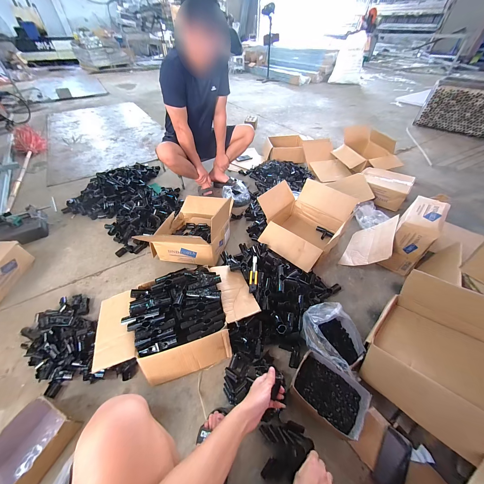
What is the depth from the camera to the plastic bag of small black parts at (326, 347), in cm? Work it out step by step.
Opposite edges: (302, 315), (364, 355)
Actual size across the line of sight: about 27.6 cm
Size in the image = sqrt((364 - 302)^2 + (355 - 315)^2) = 74 px
Focal length: about 200 px
Depth = focal length * actual size / size in the image = 200 * 27.6 / 74 = 74.6 cm
